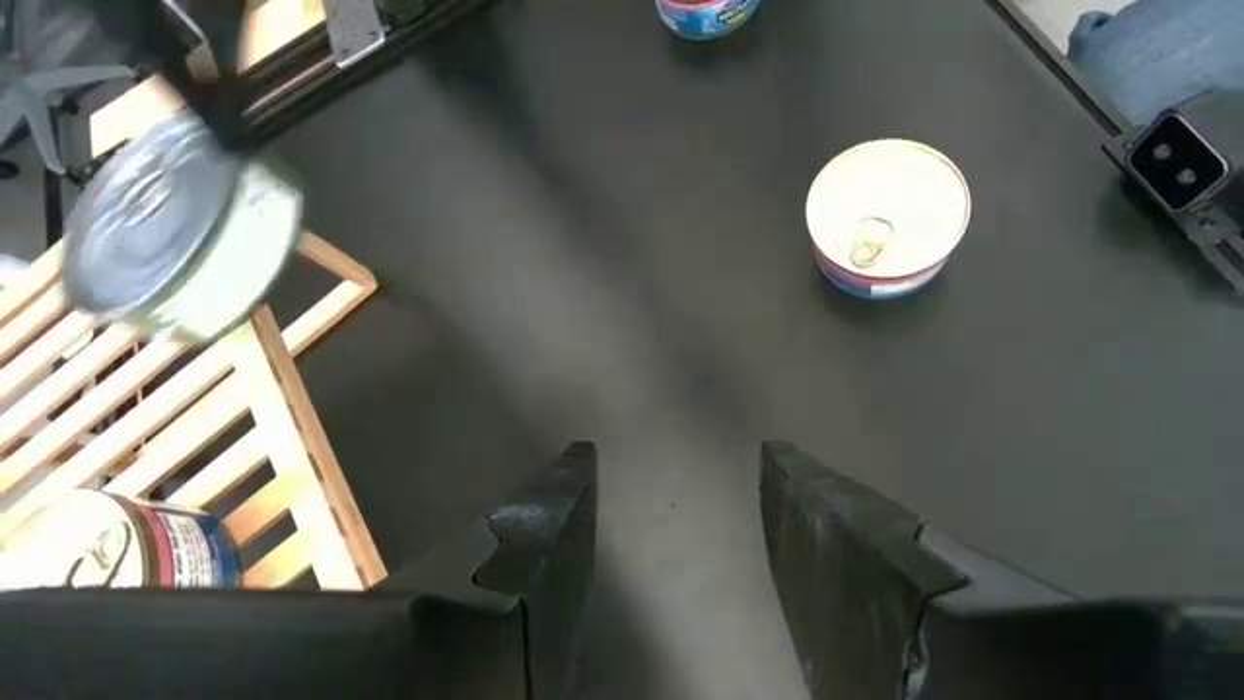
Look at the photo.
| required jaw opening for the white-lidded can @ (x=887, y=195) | 3.2 inches |
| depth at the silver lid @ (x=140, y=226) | 8.8 inches |
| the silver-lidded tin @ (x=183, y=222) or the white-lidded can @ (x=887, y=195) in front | The silver-lidded tin |
